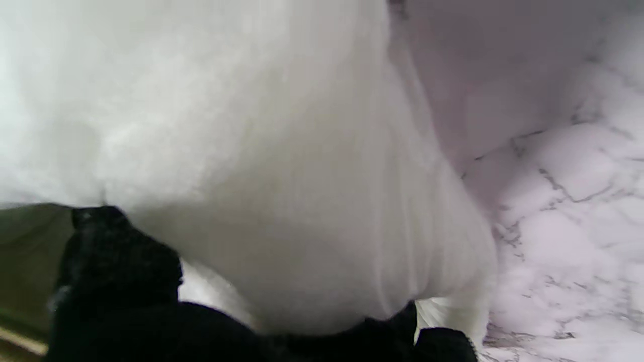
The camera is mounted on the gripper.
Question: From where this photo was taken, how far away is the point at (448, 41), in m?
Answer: 0.097

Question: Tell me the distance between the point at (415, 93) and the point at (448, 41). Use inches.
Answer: 0.8

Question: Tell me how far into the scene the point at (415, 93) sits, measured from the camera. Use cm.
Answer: 10.4

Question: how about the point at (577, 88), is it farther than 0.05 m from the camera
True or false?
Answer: True

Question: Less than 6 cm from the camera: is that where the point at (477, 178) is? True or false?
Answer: False

